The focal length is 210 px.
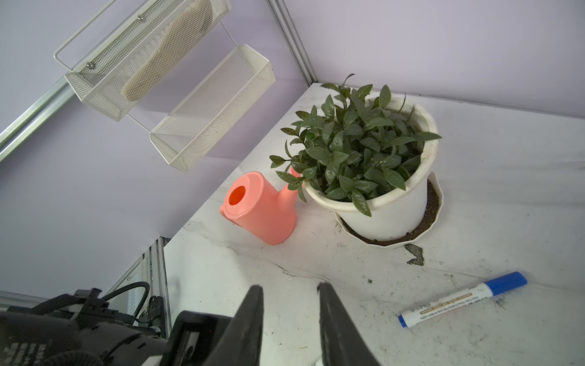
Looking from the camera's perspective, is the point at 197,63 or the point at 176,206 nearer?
the point at 197,63

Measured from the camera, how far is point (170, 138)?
1.804ft

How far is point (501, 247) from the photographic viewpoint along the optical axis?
249mm

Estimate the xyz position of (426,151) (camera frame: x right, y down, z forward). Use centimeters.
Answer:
(14.1, -2.5, 21.0)

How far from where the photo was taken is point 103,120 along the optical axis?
1.609ft

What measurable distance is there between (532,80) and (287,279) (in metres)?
0.477

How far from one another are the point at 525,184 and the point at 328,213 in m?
0.274

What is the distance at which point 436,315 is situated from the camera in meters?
0.241

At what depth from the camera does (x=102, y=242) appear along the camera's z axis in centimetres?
59.3

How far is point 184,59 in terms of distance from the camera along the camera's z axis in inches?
20.45

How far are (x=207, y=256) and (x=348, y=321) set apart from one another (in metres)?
0.512

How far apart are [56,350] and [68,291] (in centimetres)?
71.3

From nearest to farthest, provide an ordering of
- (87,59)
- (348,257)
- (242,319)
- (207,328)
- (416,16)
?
(242,319)
(207,328)
(348,257)
(416,16)
(87,59)

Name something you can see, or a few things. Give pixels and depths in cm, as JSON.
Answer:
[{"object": "capped pen", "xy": [462, 299], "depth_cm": 23.4}]

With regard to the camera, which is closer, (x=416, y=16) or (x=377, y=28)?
(x=416, y=16)

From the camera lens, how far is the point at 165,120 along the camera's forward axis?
1.768ft

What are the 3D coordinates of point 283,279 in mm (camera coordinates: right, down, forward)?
(-9, 173, 374)

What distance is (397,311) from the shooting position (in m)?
0.267
